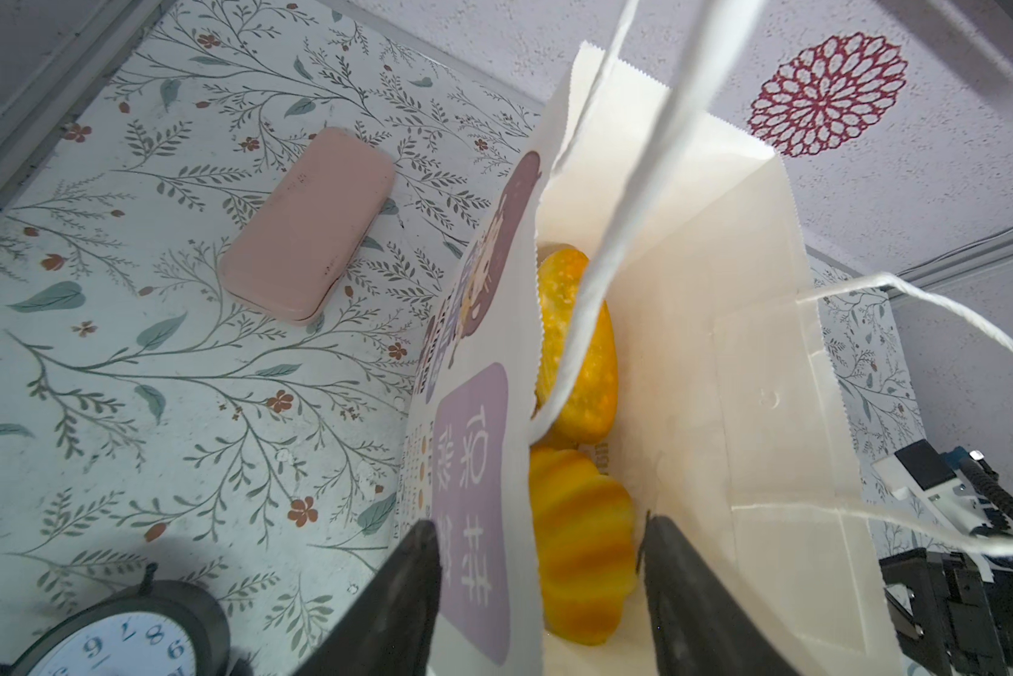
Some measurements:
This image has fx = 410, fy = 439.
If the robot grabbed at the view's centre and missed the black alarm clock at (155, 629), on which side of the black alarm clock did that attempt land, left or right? right
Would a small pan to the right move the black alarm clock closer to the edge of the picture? yes
